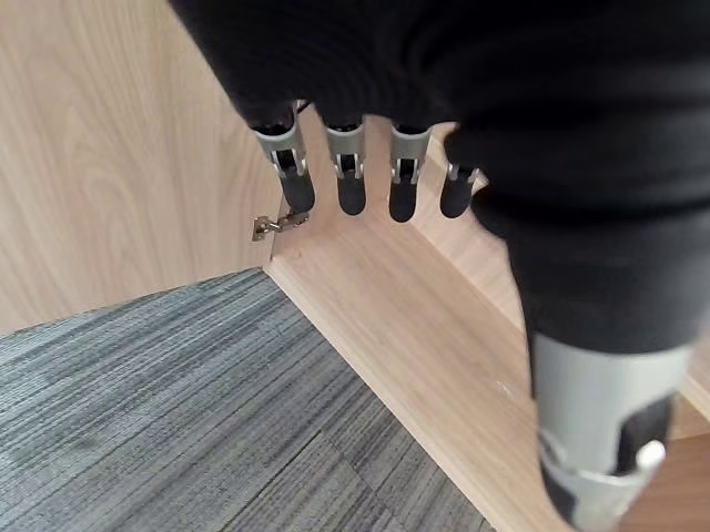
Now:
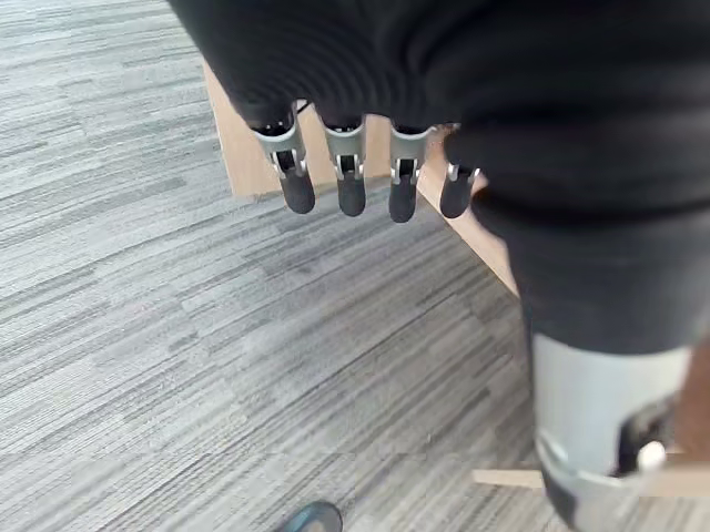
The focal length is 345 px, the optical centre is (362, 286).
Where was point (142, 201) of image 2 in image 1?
out of view
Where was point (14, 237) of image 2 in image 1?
out of view
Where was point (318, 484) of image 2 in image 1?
out of view
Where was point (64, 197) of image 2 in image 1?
out of view
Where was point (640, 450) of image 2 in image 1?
on the gripper
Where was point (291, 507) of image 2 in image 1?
out of view
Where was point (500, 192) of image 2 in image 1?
on the gripper
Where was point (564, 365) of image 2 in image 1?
on the gripper
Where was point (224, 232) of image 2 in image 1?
out of view
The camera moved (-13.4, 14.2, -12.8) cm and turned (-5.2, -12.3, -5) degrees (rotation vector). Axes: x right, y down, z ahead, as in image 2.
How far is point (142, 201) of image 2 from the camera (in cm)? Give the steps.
Same point in image 1: out of view, so can't triangulate
Depth by eye ≈ 59.4 cm
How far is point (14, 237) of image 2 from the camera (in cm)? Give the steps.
Same point in image 1: out of view, so can't triangulate
Depth by eye ≈ 51.8 cm
